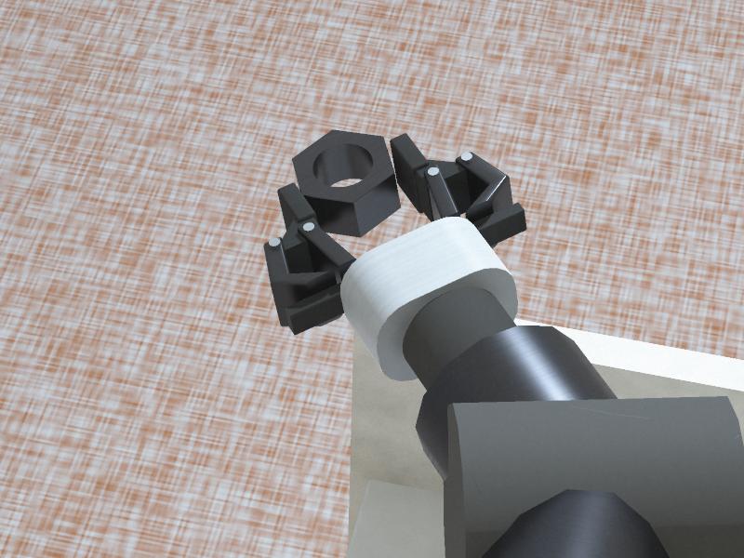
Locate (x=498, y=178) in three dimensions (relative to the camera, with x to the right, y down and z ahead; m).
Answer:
(0.050, -0.040, 0.998)

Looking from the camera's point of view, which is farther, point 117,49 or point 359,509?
point 117,49

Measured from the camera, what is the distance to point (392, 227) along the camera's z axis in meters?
2.341

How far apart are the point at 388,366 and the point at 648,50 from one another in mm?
1599

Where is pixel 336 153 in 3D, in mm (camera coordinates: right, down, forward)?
(-15, -51, 1031)

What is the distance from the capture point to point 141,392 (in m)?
2.194

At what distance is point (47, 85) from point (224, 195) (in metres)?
0.233

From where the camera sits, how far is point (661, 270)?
7.584 feet

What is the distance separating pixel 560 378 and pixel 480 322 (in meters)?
0.051

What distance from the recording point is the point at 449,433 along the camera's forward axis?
901 millimetres

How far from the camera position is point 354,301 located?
96.6cm

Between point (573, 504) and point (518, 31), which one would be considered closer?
point (573, 504)

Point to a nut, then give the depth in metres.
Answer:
(342, 164), 1.036 metres

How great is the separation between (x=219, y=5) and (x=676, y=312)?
598 mm

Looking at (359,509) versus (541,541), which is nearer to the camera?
(541,541)

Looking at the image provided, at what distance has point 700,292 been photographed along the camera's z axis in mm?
2293

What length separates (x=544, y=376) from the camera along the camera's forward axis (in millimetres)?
900

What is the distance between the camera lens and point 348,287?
0.969 meters
